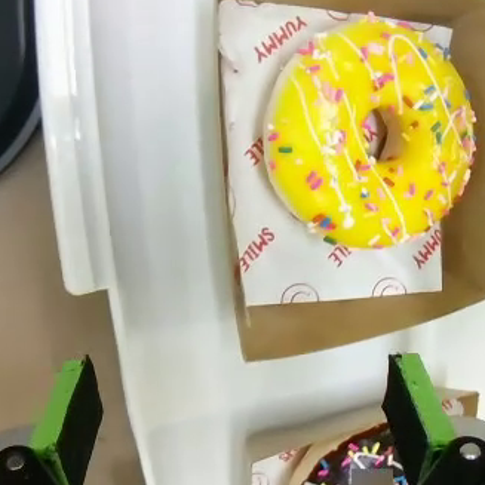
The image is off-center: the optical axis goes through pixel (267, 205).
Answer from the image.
xyz of the yellow donut relative to the camera, in centimetres, axes x right, y down, z forward.
=> (3.4, -0.2, 19.7)
